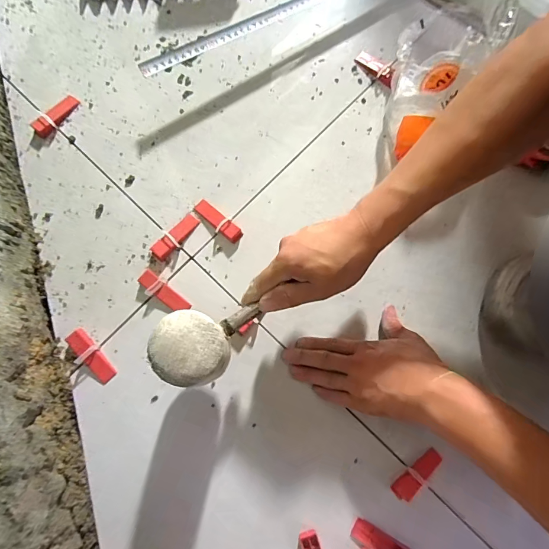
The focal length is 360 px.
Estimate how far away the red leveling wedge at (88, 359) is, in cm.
44.0
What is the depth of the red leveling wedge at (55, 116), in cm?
50.4
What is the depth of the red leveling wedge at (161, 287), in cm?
45.7
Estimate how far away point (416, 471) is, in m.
0.413
